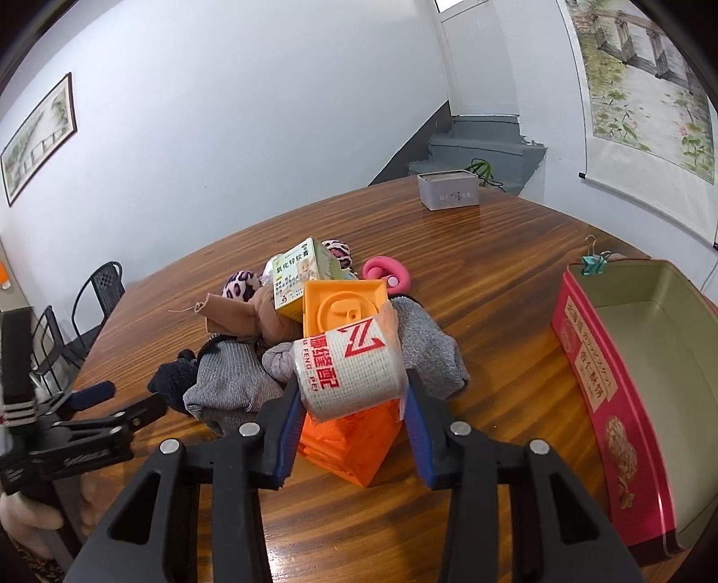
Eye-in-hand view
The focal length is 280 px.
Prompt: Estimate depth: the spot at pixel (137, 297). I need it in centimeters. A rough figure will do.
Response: About 52 cm.

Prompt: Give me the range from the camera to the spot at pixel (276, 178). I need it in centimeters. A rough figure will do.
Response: About 164 cm.

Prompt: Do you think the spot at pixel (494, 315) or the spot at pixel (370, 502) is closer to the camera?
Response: The spot at pixel (370, 502).

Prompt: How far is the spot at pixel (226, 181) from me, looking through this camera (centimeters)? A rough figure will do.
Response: About 155 cm.

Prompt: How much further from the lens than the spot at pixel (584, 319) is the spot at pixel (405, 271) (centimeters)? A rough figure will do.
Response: About 15 cm.

